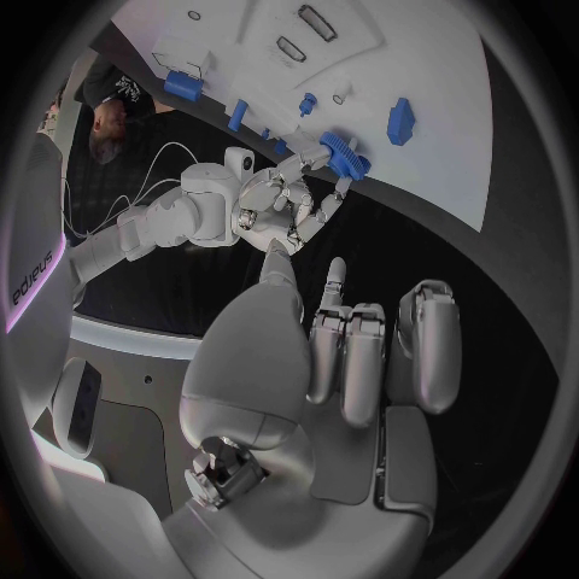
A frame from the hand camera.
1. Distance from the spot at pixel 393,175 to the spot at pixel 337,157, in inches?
3.1 inches
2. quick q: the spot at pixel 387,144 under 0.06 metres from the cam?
No
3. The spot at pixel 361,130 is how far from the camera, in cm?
13.7 centimetres
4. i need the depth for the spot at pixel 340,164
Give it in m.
0.174 metres
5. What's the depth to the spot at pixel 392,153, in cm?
13.4 centimetres
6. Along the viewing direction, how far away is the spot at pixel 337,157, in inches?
6.7 inches
